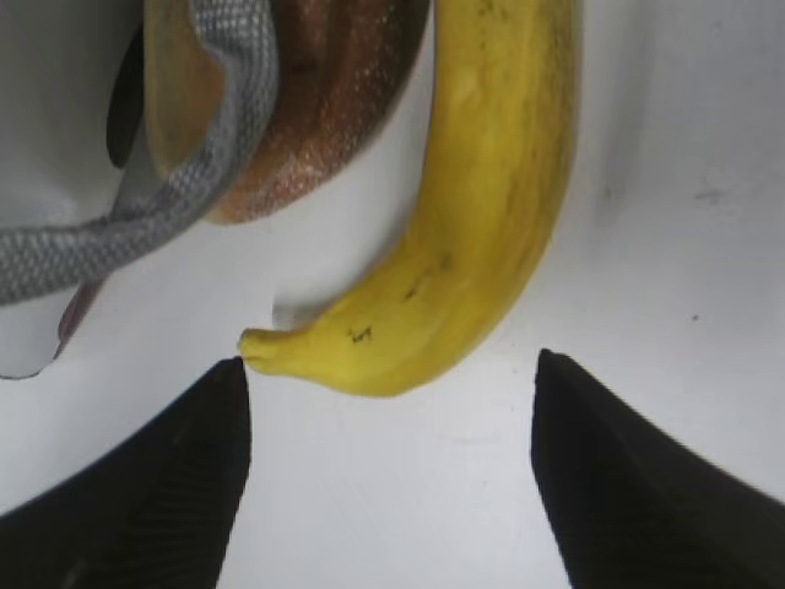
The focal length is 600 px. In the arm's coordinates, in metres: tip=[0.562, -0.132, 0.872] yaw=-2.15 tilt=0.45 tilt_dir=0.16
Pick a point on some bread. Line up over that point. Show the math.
Bread: pixel (347, 49)
Spot straight below the gripper: (444, 342)
Offset right in the image: about -0.021 m
Offset up in the image: about 0.077 m
Image right, in the arm's axes = (cos(yaw), sin(yaw)) = (cos(-2.15), sin(-2.15)) = (-0.547, -0.837)
Image up, in the arm's axes = (-sin(yaw), cos(yaw)) = (0.837, -0.547)
Move = offset right * image right + offset up * image up = -0.021 * (-0.547, -0.837) + 0.077 * (0.837, -0.547) = (0.076, -0.025) m
New position = tip + move = (0.562, -0.132) + (0.076, -0.025) = (0.638, -0.157) m
Distance to move = sqrt(0.076^2 + (-0.025)^2) = 0.080 m
Already lined up (within 0.02 m)? 0.080 >= 0.02, so no
